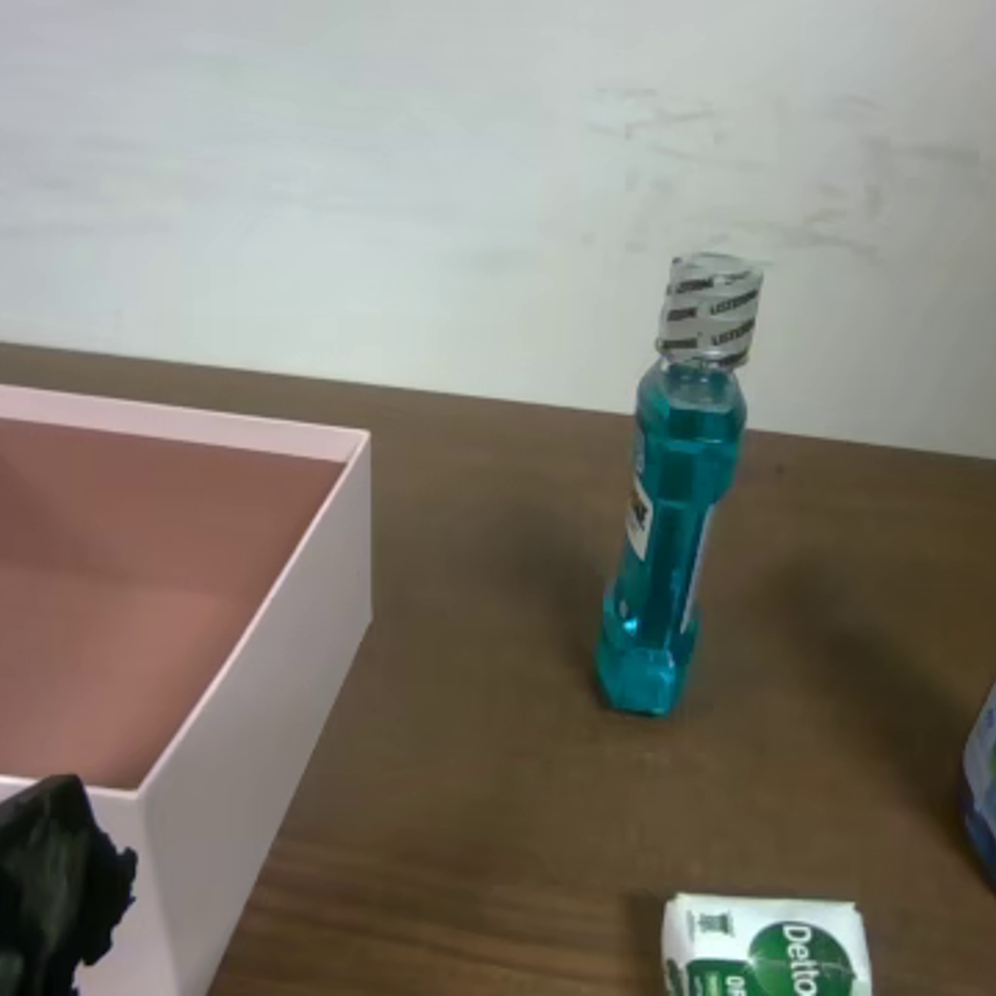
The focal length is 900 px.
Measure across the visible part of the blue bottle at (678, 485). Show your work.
Actual size ≈ 17.5 cm
Edges: (641, 711), (716, 255)
Size in the image = √((716 − 641)² + (711 − 255)²) = 462 px
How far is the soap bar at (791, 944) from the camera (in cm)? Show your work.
Actual size ≈ 5.4 cm
Edges: (662, 944), (864, 944)
Size in the image = 864 − 662 = 202 px
Distance from the camera = focal length × actual size ÷ size in the image = 900 × 5.4 ÷ 202 = 24.1 cm
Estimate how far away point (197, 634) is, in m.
0.382
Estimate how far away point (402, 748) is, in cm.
33.5
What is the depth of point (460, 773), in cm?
32.7
